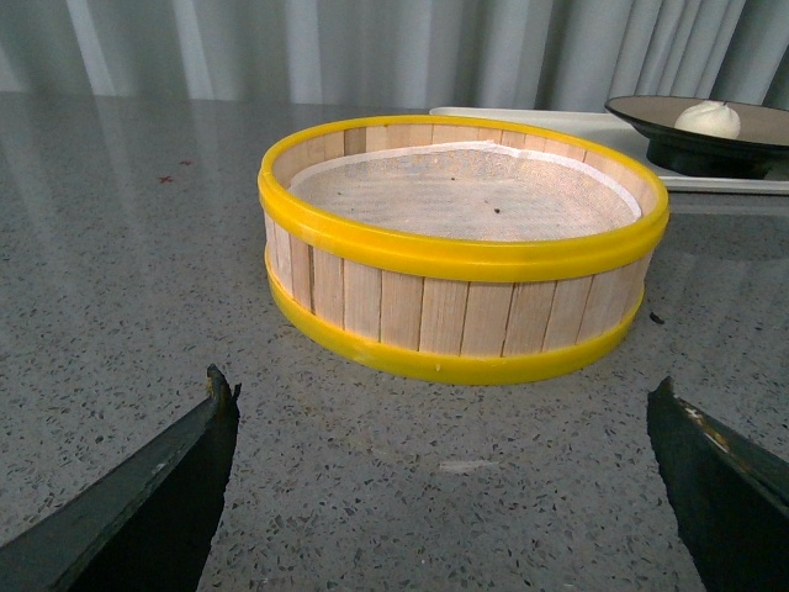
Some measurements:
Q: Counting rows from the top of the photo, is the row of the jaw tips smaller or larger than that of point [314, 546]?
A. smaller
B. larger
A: A
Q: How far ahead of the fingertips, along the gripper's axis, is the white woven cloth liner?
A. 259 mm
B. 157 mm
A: A
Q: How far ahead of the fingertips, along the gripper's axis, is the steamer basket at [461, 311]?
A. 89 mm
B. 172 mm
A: A
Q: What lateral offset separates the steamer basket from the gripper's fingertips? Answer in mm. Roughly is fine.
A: right 18 mm
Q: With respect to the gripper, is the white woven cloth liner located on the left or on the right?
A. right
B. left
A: A
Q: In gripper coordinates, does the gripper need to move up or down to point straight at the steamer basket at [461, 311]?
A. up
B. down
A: B
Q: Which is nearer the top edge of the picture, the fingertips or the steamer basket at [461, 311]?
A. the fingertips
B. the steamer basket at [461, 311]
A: B
